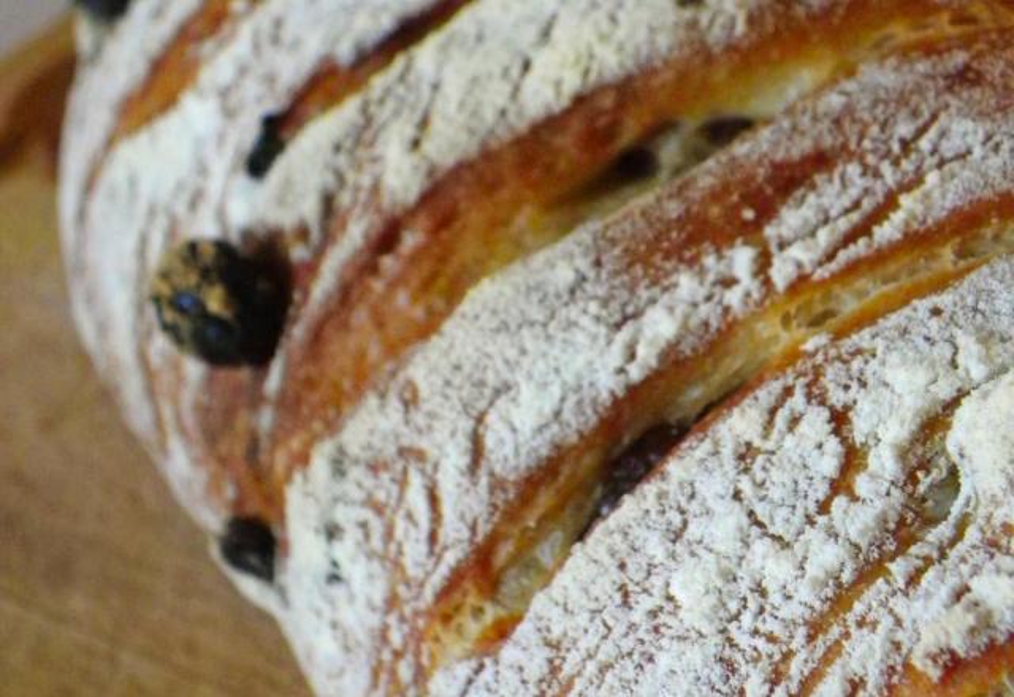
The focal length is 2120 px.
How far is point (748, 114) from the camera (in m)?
0.172
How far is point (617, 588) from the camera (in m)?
0.159
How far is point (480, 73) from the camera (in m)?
0.180
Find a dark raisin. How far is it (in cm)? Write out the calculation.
Pixel: (221, 301)
Edge pixels: (157, 271), (281, 331)
Size in the image = sqrt((281 - 157)^2 + (331 - 271)^2) = 138 px
Real size: about 1.2 cm
Depth = focal length * real size / size in the image = 2120 * 1.2 / 138 = 18.4 cm
